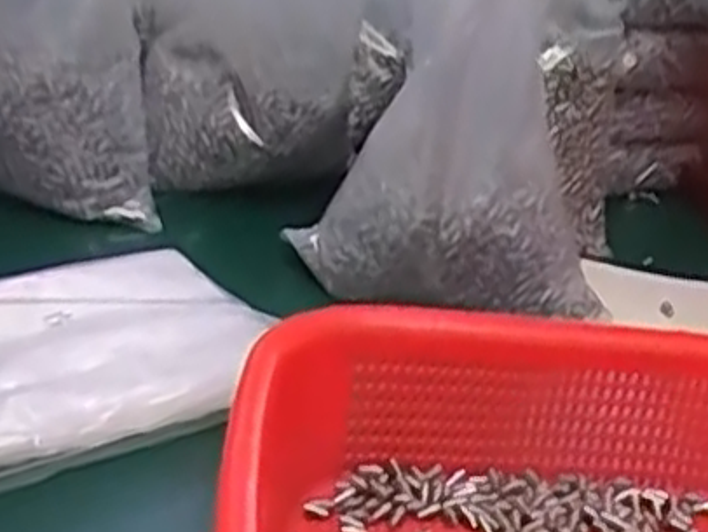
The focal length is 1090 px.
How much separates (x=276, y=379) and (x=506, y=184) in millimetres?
191

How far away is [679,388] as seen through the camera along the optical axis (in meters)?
0.419

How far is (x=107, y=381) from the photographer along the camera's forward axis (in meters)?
0.450

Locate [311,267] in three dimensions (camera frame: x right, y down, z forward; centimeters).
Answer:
(-2.3, 0.1, 57.9)

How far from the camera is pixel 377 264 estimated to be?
0.532 meters

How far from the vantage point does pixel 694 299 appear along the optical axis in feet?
2.017

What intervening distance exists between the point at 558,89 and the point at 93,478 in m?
0.320

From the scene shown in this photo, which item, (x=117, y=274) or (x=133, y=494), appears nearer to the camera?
(x=133, y=494)

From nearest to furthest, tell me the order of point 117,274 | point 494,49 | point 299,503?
point 299,503, point 494,49, point 117,274

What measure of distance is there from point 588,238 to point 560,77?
0.311 feet

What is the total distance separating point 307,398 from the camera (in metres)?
0.393

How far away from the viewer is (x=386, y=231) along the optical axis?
1.676 ft

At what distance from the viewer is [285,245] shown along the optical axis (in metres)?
0.581

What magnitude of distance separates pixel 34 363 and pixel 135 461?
0.063 metres

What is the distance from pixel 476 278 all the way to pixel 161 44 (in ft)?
0.780

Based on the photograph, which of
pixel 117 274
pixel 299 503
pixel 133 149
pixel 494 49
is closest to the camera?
pixel 299 503

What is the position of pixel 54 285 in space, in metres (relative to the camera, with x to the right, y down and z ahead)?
(-0.145, 0.010, 0.536)

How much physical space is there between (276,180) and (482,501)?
291mm

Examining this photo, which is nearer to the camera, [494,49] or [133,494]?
[133,494]

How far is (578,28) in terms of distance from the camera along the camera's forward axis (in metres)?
0.606

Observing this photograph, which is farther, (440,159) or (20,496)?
(440,159)

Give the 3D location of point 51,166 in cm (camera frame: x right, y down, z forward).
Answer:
(-18.6, -6.1, 68.1)

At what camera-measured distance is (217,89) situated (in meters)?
0.615
